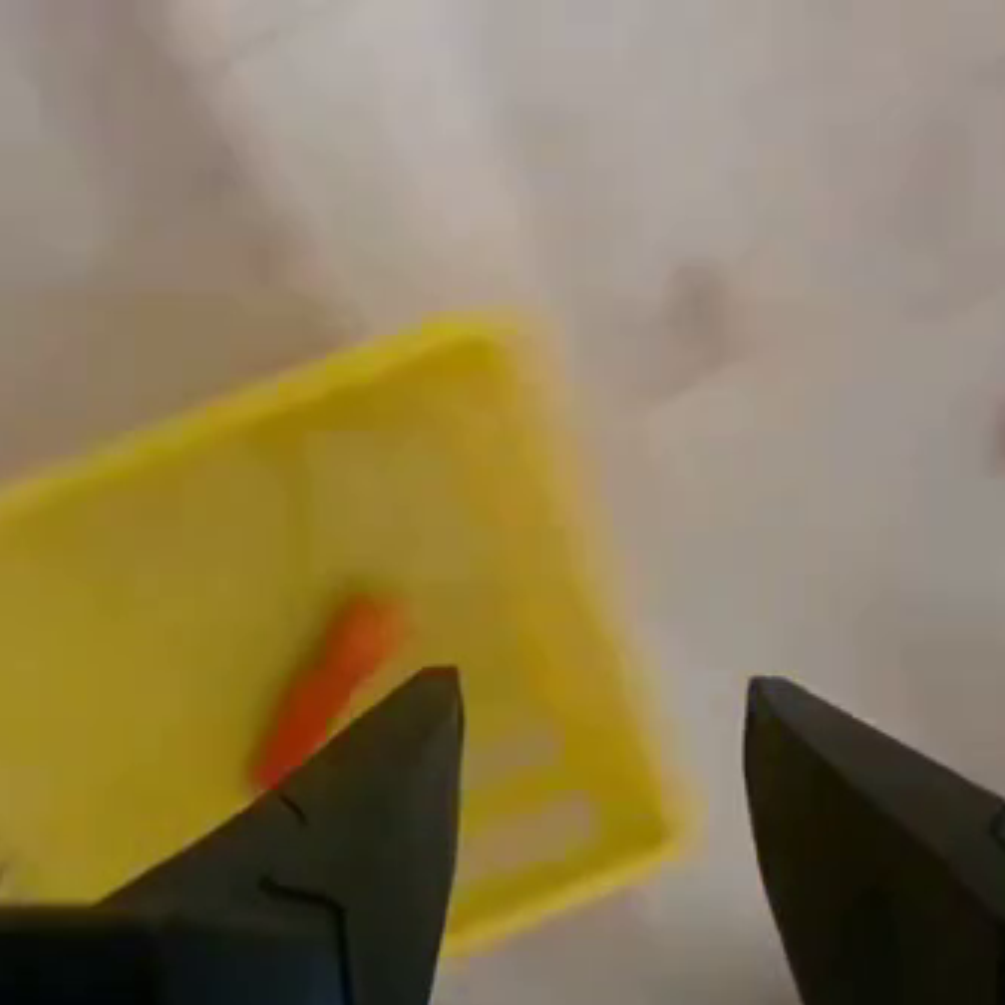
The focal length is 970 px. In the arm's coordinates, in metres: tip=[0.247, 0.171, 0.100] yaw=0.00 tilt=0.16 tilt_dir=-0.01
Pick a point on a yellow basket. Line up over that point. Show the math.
Yellow basket: pixel (462, 450)
Going straight down, the gripper lands at: (530, 529)
Offset right in the image: about -0.006 m
Offset up in the image: about 0.002 m
Image right, in the arm's axes = (cos(yaw), sin(yaw)) = (cos(0.00), sin(0.00)) = (1.000, 0.000)
Image up, in the arm's axes = (-sin(yaw), cos(yaw)) = (0.000, 1.000)
Move = offset right * image right + offset up * image up = -0.006 * (1.000, 0.000) + 0.002 * (0.000, 1.000) = (-0.006, 0.002) m
Goal = tip + move = (0.247, 0.171) + (-0.006, 0.002) = (0.241, 0.173) m
Length of the move = sqrt((-0.006)^2 + 0.002^2) = 0.006 m
Already lined up (within 0.02 m)? 0.006 < 0.02, so yes
